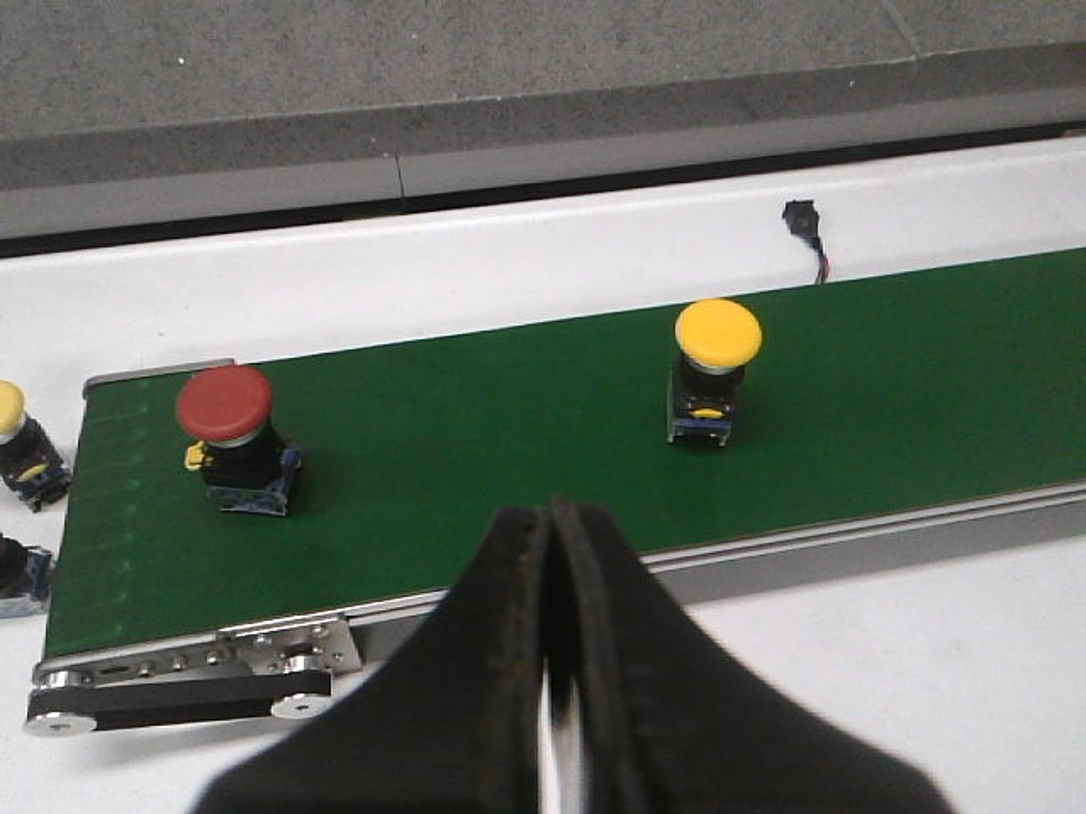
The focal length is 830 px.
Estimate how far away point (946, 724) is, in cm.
40.7
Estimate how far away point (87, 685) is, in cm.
35.2
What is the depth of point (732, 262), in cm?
59.3
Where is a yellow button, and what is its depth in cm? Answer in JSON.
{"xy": [718, 331], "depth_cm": 37.1}
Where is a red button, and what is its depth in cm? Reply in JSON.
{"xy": [224, 402], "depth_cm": 35.4}
